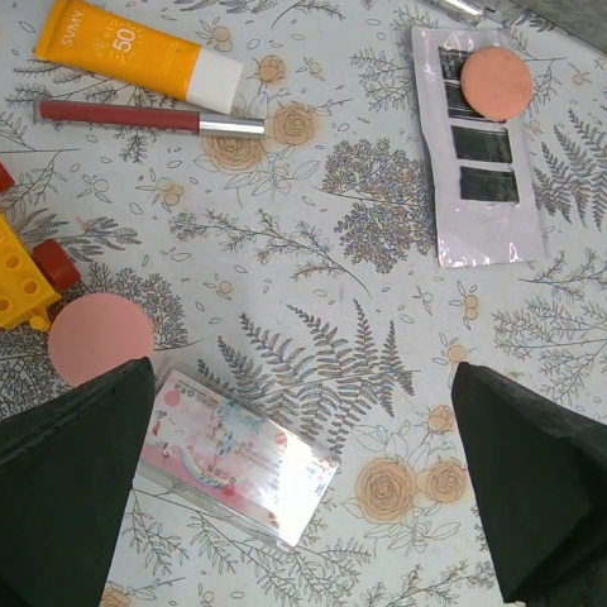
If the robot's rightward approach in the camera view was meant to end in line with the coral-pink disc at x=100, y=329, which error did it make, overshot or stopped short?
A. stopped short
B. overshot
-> B
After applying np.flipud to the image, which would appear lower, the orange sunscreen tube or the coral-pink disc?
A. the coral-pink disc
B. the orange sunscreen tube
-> B
